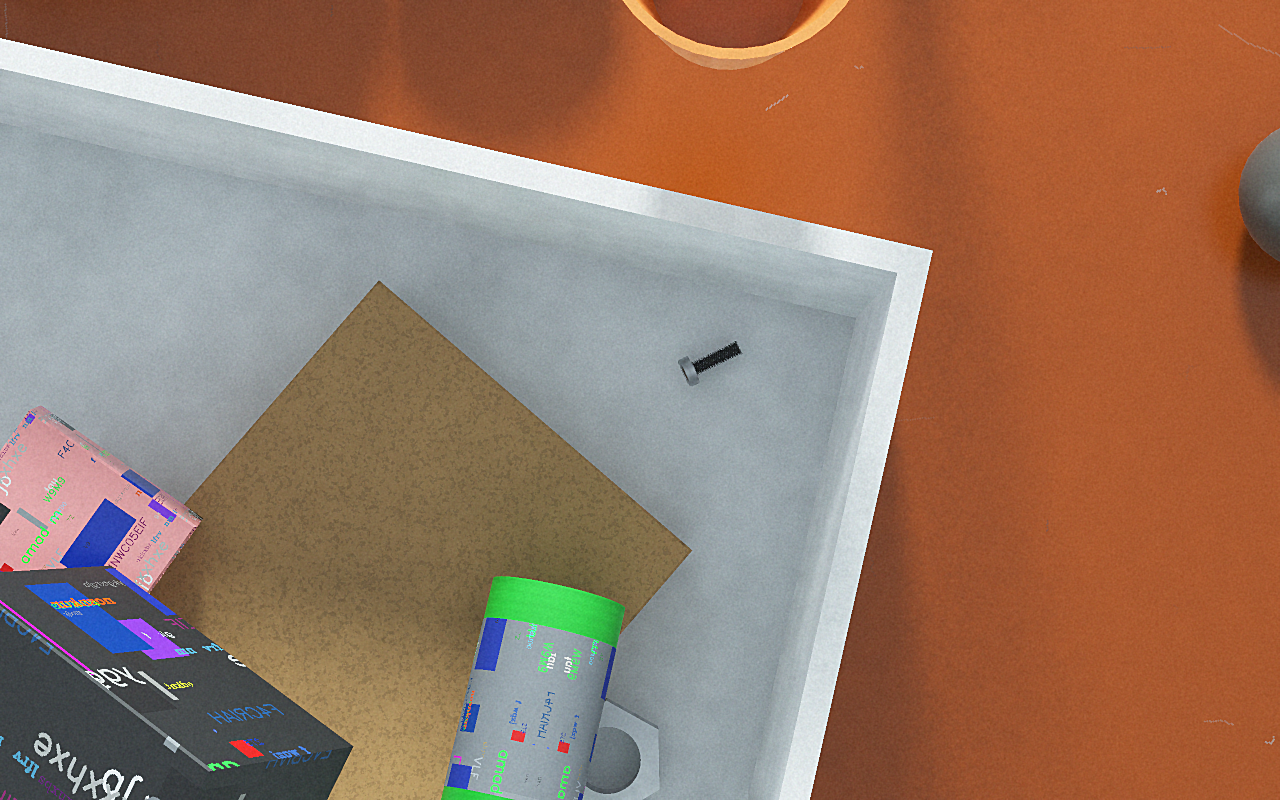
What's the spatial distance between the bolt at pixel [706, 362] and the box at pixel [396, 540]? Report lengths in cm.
13.8 centimetres
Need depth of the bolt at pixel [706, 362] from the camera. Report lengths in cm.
102.3 centimetres
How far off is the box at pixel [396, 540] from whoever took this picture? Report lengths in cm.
98.3 centimetres
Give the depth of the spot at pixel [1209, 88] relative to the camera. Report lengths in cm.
104.0 centimetres
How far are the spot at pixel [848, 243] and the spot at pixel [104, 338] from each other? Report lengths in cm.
32.0 centimetres
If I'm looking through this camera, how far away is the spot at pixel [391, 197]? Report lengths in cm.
98.4 centimetres
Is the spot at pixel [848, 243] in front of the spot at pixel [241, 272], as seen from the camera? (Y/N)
Y
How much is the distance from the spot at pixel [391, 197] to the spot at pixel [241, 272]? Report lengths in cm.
8.3 centimetres
